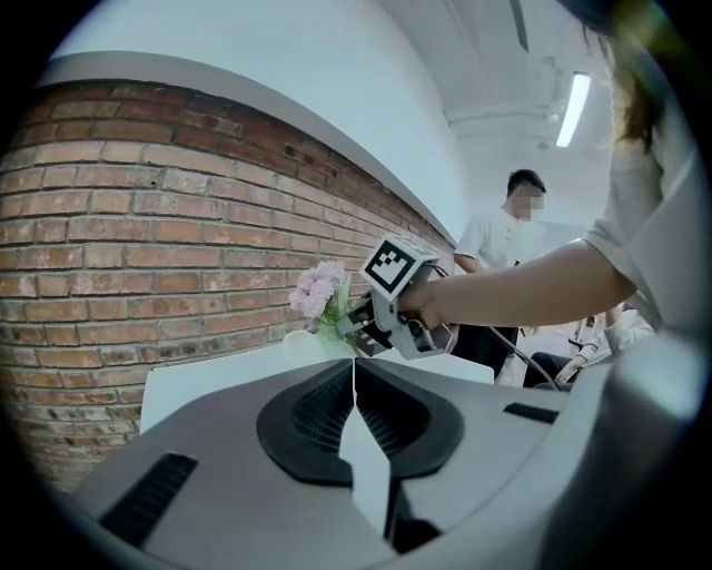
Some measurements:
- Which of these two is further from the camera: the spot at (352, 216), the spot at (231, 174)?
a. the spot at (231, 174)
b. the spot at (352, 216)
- b
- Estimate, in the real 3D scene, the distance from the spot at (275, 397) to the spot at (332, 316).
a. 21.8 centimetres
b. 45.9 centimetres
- a
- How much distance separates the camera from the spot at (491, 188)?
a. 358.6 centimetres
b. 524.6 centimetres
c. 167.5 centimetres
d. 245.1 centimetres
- d
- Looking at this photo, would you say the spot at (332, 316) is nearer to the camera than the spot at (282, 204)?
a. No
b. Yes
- b
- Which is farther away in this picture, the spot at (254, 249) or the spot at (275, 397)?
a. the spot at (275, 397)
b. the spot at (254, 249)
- b
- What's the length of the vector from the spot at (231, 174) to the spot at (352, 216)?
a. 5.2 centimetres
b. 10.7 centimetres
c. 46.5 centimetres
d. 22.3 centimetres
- c
